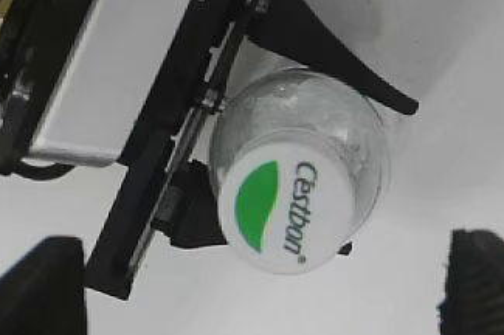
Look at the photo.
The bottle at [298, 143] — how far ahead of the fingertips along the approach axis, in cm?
5.8 cm
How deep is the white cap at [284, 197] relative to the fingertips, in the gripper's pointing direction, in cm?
4.9 cm
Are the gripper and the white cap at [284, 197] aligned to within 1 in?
yep
